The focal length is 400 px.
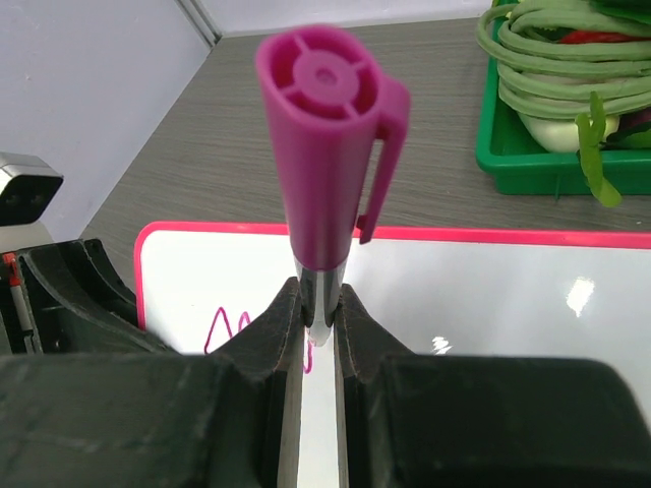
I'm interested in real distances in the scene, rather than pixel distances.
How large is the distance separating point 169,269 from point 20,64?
0.515 meters

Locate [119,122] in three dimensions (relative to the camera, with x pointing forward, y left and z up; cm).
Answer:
(67.2, 35.3, 20.6)

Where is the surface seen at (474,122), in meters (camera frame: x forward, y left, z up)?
(0.421, -0.157, 0.128)

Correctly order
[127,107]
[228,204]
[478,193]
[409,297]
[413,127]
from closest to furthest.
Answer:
[409,297]
[478,193]
[413,127]
[228,204]
[127,107]

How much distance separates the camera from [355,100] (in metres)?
0.048

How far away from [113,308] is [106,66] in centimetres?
53.8

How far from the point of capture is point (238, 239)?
0.731 ft

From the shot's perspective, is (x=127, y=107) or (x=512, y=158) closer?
(x=512, y=158)

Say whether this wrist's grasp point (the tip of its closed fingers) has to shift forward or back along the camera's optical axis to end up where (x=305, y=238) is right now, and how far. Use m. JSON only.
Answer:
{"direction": "back", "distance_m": 0.080}

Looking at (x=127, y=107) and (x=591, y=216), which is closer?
(x=591, y=216)

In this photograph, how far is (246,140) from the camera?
0.561 meters

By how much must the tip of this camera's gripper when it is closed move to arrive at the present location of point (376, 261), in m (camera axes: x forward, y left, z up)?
(0.038, -0.026, 0.009)

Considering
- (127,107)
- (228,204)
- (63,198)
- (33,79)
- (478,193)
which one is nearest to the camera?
(478,193)

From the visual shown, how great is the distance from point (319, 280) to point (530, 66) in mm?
324

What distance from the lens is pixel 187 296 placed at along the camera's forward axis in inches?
9.66

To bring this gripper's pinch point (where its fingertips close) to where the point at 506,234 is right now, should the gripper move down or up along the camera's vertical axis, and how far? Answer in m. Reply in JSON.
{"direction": "up", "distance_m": 0.022}

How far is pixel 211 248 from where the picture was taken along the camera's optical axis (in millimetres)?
233

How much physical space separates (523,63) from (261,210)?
0.307m

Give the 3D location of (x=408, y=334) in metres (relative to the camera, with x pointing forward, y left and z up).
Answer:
(0.186, -0.038, -0.043)

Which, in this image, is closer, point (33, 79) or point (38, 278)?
point (38, 278)

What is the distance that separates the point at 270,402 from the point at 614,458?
0.035 m

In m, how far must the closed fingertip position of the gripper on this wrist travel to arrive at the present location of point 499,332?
0.080

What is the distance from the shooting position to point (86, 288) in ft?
0.881

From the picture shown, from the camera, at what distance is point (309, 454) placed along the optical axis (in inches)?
8.59

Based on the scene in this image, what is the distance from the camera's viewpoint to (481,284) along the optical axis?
167 mm

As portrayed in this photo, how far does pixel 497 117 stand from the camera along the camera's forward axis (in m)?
0.345

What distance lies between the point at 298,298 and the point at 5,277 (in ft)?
0.715
